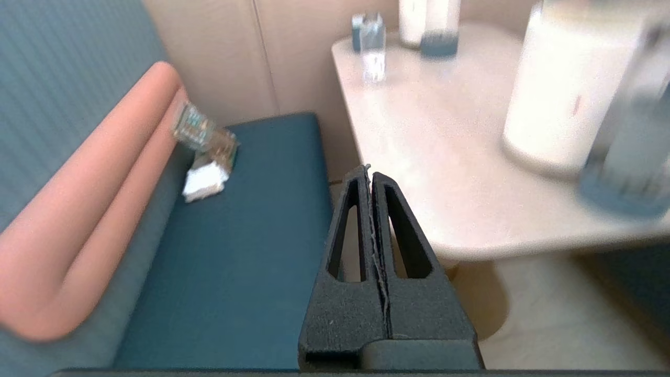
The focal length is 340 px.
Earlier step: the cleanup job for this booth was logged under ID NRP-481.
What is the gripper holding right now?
Nothing

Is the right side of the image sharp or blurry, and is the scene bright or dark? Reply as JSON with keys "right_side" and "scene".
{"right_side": "blurry", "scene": "bright"}

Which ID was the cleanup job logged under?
NRP-481

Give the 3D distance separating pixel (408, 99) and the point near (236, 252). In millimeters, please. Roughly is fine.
632 mm

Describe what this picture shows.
A black gripper points toward a booth with a blue-green bench seat and a pink padded backrest, beside a pale table holding white cylindrical containers and clear items, with a clear plastic package and a white crumpled item on the seat.

